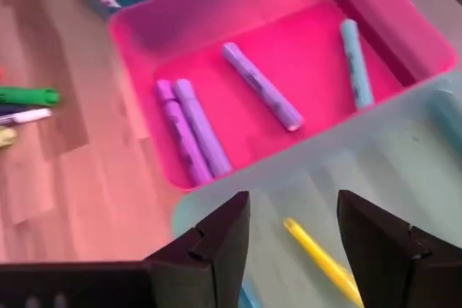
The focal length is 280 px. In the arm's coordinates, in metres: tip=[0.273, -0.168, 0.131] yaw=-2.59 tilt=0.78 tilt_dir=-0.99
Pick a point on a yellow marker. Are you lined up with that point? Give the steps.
Yellow marker: pixel (342, 278)
Spot straight below the gripper: (288, 242)
Error right in the image ≈ 0.042 m
Error up in the image ≈ -0.028 m
Image right, in the arm's axes = (cos(yaw), sin(yaw)) = (cos(-2.59), sin(-2.59)) = (-0.852, -0.524)
Image up, in the arm's axes = (-sin(yaw), cos(yaw)) = (0.524, -0.852)
Move = error right × image right + error up × image up = 0.042 × (-0.852, -0.524) + (-0.028) × (0.524, -0.852) = (-0.050, 0.002) m
Goal = tip + move = (0.273, -0.168) + (-0.050, 0.002) = (0.223, -0.166) m
Length of the move = √((-0.050)² + 0.002²) = 0.050 m
Lined up (within 0.02 m)? 0.050 ≥ 0.02, so no
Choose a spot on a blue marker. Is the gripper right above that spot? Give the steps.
Blue marker: pixel (363, 93)
Spot straight below the gripper: (288, 242)
Error right in the image ≈ 0.075 m
Error up in the image ≈ 0.135 m
Image right, in the arm's axes = (cos(yaw), sin(yaw)) = (cos(-2.59), sin(-2.59)) = (-0.852, -0.524)
Image up, in the arm's axes = (-sin(yaw), cos(yaw)) = (0.524, -0.852)
Move = error right × image right + error up × image up = 0.075 × (-0.852, -0.524) + 0.135 × (0.524, -0.852) = (0.007, -0.154) m
Goal = tip + move = (0.273, -0.168) + (0.007, -0.154) = (0.280, -0.322) m
Length of the move = √(0.007² + (-0.154)²) = 0.154 m
Lined up (within 0.02 m)? 0.154 ≥ 0.02, so no
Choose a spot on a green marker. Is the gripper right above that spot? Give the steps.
Green marker: pixel (44, 97)
Spot straight below the gripper: (288, 242)
Error right in the image ≈ -0.246 m
Error up in the image ≈ 0.138 m
Image right, in the arm's axes = (cos(yaw), sin(yaw)) = (cos(-2.59), sin(-2.59)) = (-0.852, -0.524)
Image up, in the arm's axes = (-sin(yaw), cos(yaw)) = (0.524, -0.852)
Move = error right × image right + error up × image up = -0.246 × (-0.852, -0.524) + 0.138 × (0.524, -0.852) = (0.282, 0.011) m
Goal = tip + move = (0.273, -0.168) + (0.282, 0.011) = (0.555, -0.157) m
Length of the move = √(0.282² + 0.011²) = 0.282 m
Lined up (within 0.02 m)? 0.282 ≥ 0.02, so no
